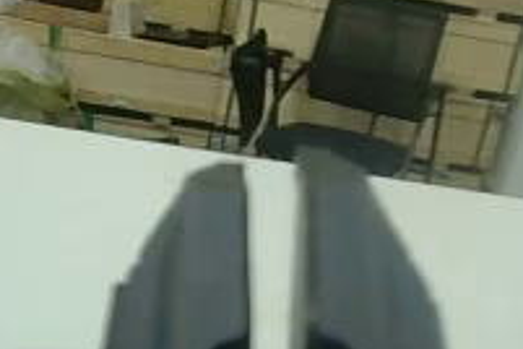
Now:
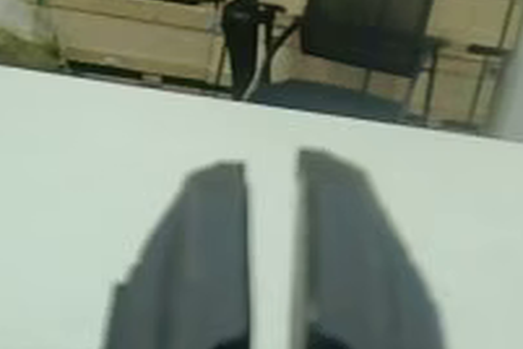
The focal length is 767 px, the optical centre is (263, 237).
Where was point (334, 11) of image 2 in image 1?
[341, 56]
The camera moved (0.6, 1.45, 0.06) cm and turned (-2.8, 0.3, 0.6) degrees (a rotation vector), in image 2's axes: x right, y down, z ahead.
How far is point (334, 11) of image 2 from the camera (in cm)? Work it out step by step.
Same point in image 1: (341, 56)
Lens distortion: small
Corrected for the turn = (341, 56) rotated by (2.8, -0.3, -0.6) degrees = (336, 15)
Shift in y = 15 - 11 = 4 px, too small to triangulate
Estimated depth ≈ 239.1 cm
